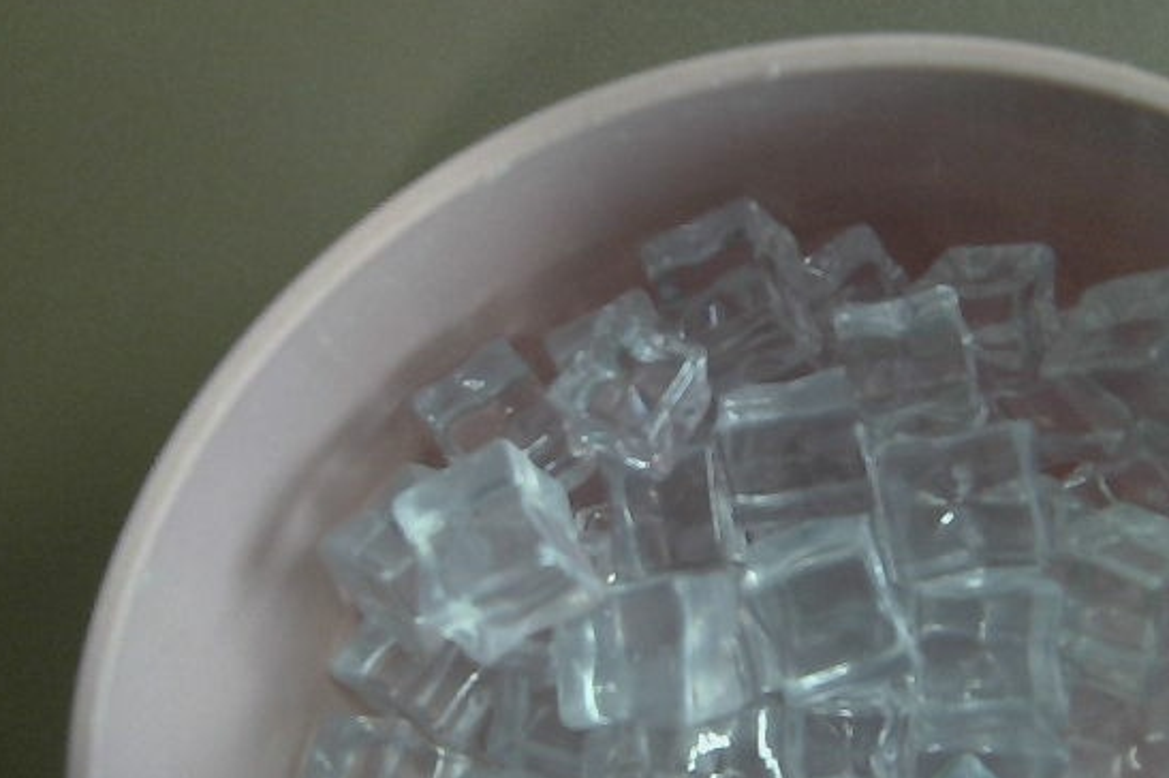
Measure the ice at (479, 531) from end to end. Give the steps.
Actual span ≈ 2.8 cm
Opposite edges: (448, 469), (530, 633)
Span in the image = sqrt((530 - 448)^2 + (633 - 469)^2) = 183 px
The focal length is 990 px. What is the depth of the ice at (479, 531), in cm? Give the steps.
Depth = focal length * actual span / span in the image = 990 * 2.8 / 183 = 15.1 cm
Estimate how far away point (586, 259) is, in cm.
15.9
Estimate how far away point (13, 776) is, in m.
0.221
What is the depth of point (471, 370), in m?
0.169
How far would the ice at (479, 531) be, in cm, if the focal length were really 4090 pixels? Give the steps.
Depth = focal length * actual span / span in the image = 4090 * 2.8 / 183 = 62.6 cm
